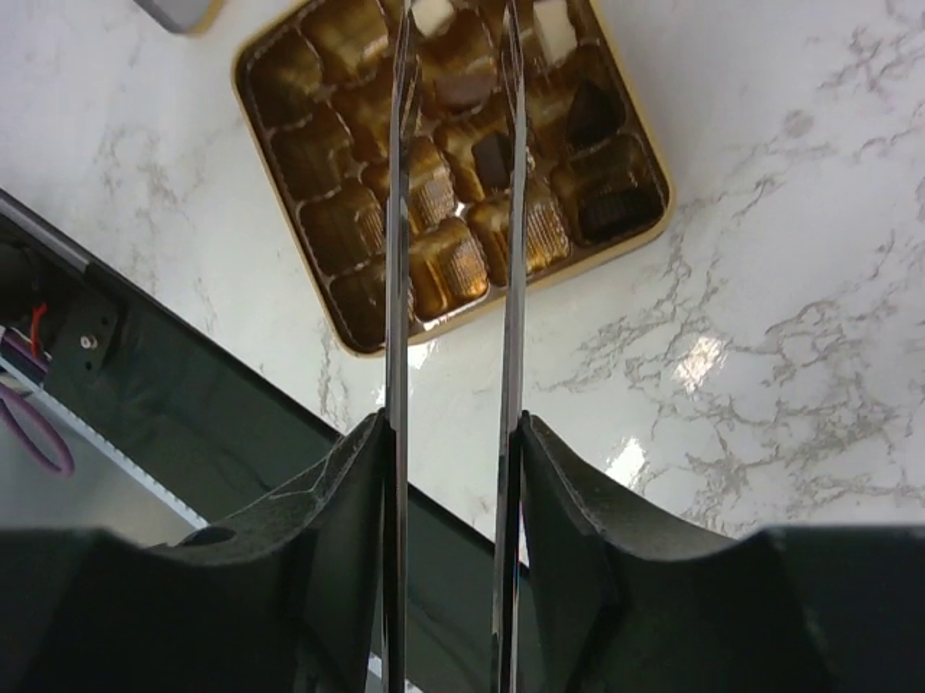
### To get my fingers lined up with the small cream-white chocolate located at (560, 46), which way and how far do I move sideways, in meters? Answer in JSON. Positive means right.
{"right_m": 0.052}

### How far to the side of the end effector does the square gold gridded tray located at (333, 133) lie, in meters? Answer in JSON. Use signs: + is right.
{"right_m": -0.067}

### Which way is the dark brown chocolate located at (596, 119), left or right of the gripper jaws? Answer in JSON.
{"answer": "right"}

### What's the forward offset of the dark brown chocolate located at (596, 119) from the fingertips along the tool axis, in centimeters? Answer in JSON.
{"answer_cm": 17.7}

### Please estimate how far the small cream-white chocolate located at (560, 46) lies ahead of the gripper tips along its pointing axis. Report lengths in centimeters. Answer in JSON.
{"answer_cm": 20.6}

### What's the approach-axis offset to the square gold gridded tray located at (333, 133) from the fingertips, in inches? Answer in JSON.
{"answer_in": 8.4}

